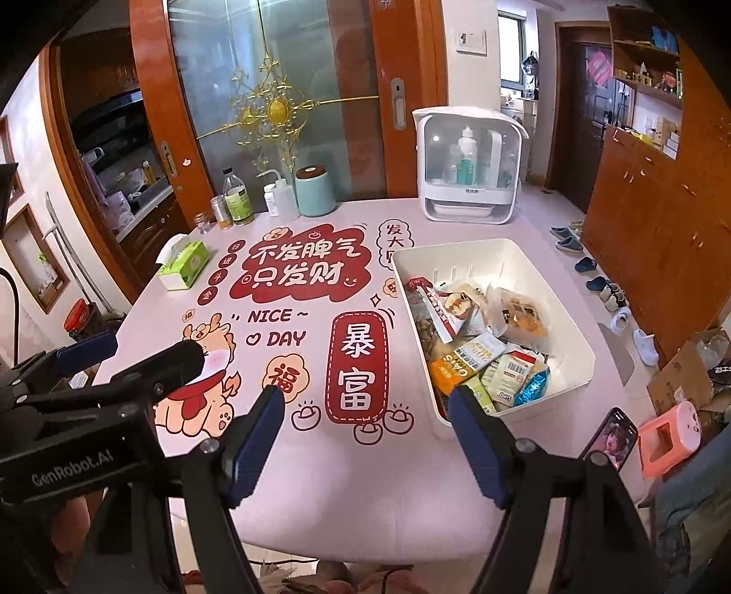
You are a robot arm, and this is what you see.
(1) Is point (x=148, y=348) nearer to the camera than point (x=437, y=356), or the other way round? Answer in JSON.
Solution: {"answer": "point (x=437, y=356)"}
(2) the depth at point (x=221, y=393)? (in cm) Answer in JSON.
Solution: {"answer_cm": 41.8}
(3) Give the depth of point (x=585, y=181) relative to the camera. (in cm) Answer in JSON.
Solution: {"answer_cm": 200.9}
(4) How far from the camera would you say point (x=555, y=174) is? (in cm) Answer in JSON.
Solution: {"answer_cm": 244.8}
(5) Tell me how far into the scene point (x=465, y=193) sits, measured from the camera. (in cm) Answer in JSON.
Solution: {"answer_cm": 61.0}
(6) Determine the distance from point (x=437, y=356) to point (x=221, y=393). (in cm) Answer in JSON.
Solution: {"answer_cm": 35.7}
(7) How far away does point (x=260, y=500) sit from the point where this was shot? (in cm) Answer in JSON.
Solution: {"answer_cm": 29.8}
(8) need distance point (x=465, y=193) to point (x=260, y=500)
(in cm) Answer in JSON.
Solution: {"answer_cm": 74.2}
